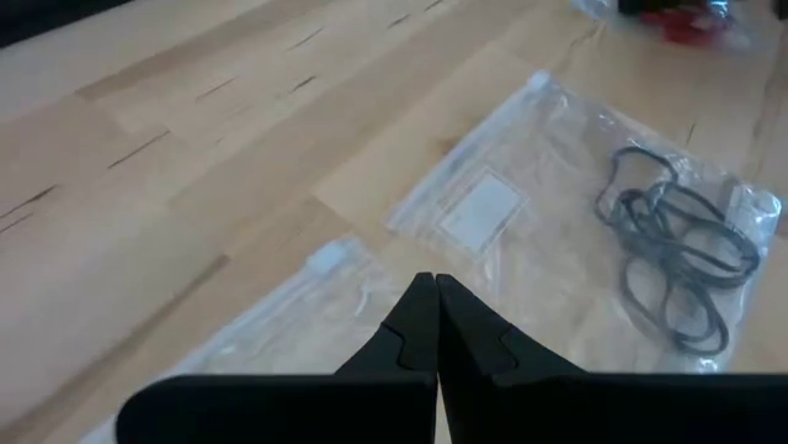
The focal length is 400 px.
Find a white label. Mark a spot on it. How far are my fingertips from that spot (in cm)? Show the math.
Where the fingertips would meet: pixel (434, 296), depth ≈ 11.0 cm
White label: pixel (474, 221), depth ≈ 19.3 cm
Forward = object depth - fingertip depth = 19.3 - 11.0 = 8.3 cm
Right of the fingertips ≈ 2.7 cm
Down from the fingertips ≈ -2.1 cm
Total distance = √(forward² + right² + down²) = √(8.3² + 2.7² + (-2.1)²) = 9.0 cm
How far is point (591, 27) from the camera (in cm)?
31.2
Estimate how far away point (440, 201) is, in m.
0.196
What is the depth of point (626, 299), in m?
0.182
